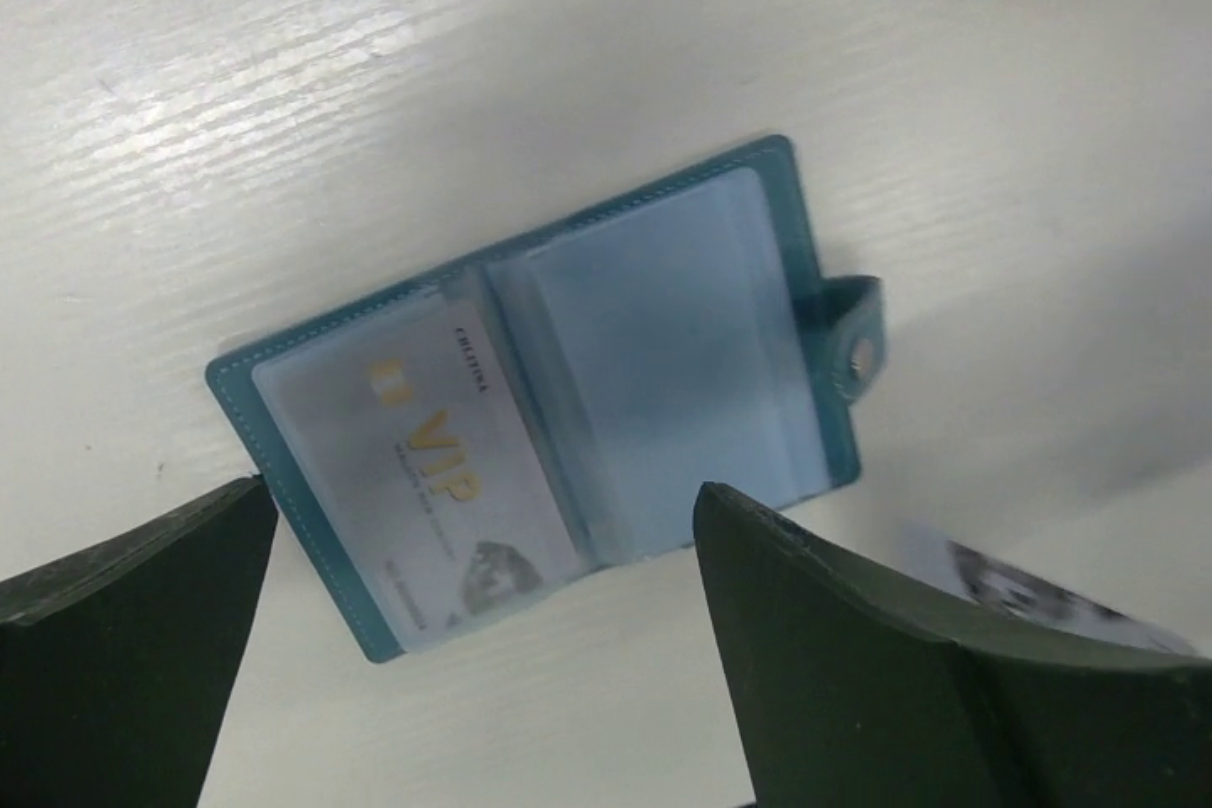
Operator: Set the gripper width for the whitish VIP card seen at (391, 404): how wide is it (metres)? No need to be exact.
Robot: Close to 0.06 m.
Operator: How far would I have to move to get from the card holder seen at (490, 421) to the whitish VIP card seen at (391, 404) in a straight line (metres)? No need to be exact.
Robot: roughly 0.03 m
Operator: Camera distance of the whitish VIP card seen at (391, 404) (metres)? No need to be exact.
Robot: Looks like 0.19 m.
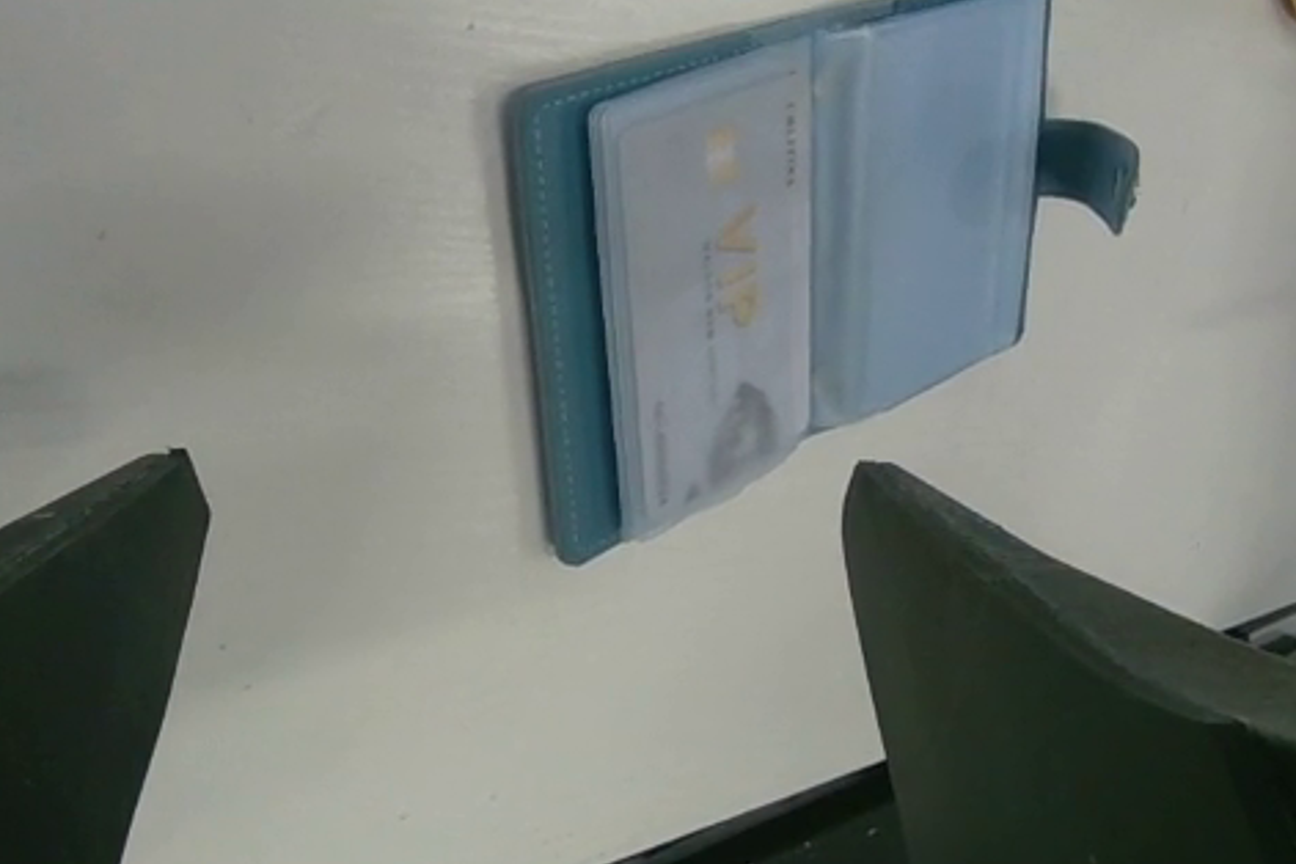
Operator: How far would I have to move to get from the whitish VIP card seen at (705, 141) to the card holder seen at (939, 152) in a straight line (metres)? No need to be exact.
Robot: roughly 0.08 m
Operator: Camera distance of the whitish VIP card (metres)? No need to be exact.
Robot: Looks like 0.24 m.
